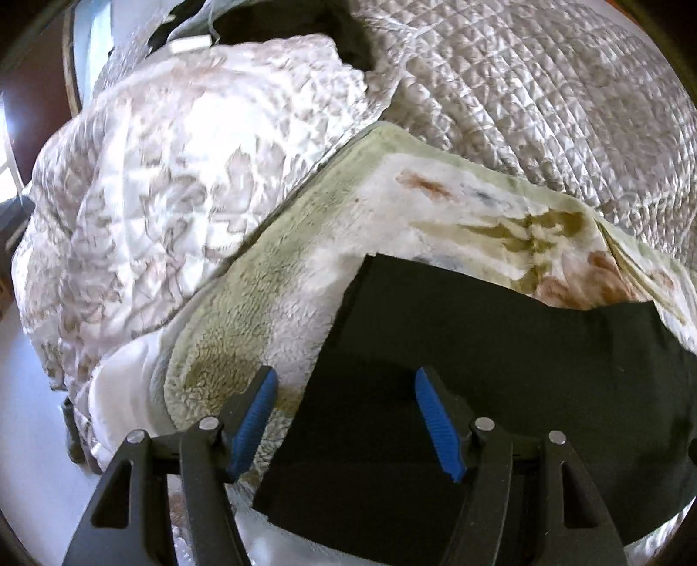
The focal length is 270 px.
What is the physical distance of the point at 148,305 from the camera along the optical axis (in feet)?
0.507

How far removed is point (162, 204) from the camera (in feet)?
0.449

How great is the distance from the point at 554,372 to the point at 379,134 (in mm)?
356

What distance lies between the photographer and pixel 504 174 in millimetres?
345

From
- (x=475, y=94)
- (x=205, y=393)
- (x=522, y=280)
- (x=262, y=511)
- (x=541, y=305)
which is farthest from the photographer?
(x=475, y=94)

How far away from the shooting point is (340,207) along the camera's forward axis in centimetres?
20.7

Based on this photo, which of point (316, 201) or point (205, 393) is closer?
point (205, 393)

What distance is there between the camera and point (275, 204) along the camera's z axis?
0.659ft

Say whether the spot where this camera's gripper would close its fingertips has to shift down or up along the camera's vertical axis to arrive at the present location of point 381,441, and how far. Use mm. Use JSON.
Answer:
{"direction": "down", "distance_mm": 27}

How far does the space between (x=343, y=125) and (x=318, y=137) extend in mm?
72

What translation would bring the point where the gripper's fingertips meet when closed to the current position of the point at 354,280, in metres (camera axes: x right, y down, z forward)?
(0.006, -0.046, 0.030)

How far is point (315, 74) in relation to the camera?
0.705 ft

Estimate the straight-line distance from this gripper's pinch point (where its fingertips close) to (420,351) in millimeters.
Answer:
40

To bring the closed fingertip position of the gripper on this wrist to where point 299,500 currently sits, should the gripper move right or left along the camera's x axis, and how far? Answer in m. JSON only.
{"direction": "left", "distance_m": 0.019}

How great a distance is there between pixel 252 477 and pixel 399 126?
1.635ft

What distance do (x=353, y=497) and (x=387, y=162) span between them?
309 mm

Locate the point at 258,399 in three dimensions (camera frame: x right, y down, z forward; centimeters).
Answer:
(-3.1, 3.6, 8.8)

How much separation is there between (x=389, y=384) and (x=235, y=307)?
3.66 inches

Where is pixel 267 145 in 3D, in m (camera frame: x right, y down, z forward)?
(-0.060, -0.118, 0.177)

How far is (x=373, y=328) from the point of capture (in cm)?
13.8

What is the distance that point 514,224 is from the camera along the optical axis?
0.240 meters

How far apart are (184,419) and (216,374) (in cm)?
2.9

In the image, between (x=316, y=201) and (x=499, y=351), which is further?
(x=316, y=201)

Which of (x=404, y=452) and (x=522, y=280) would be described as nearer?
(x=404, y=452)

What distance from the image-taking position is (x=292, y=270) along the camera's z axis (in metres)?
0.162

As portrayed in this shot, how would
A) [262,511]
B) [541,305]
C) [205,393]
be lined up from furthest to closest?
[541,305] > [205,393] > [262,511]

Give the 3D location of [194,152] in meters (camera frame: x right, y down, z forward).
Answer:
(-0.096, -0.094, 0.134)
